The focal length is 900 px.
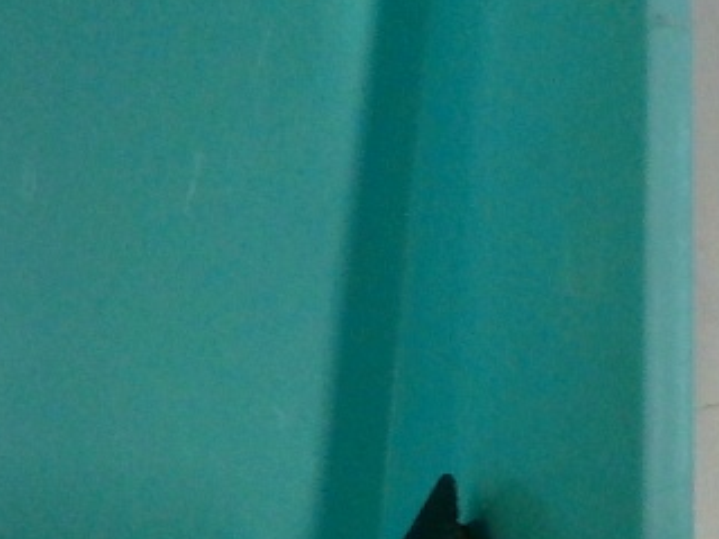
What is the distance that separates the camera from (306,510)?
0.498 feet

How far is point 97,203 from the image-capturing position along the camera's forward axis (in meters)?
0.163

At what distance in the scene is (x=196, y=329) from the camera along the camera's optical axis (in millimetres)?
159

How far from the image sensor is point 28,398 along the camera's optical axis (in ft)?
0.505

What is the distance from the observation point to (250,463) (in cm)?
15.3

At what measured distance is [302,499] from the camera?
0.152 m

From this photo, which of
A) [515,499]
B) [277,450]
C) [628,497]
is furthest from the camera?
[277,450]

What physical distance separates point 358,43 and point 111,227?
58 mm

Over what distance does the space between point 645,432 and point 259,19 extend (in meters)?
0.130

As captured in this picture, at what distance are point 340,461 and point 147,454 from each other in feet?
0.105

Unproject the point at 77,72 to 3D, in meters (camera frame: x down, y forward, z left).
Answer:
(-0.036, 0.169, 0.051)

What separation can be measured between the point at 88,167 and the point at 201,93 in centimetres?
2.4

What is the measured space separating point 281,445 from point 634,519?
9.8 centimetres

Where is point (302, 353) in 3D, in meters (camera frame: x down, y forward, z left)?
(0.015, 0.159, 0.010)

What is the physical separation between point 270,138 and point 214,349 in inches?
1.59

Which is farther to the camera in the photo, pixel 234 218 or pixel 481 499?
pixel 234 218

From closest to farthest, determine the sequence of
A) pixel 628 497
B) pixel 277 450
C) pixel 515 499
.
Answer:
pixel 628 497 < pixel 515 499 < pixel 277 450

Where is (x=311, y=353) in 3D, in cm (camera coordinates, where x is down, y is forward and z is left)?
(1.5, 15.9, 0.8)

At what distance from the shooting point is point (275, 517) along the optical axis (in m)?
0.151

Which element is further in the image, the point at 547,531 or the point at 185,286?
the point at 185,286

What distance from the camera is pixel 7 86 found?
16.7 centimetres

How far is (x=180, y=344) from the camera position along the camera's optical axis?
15.8 centimetres
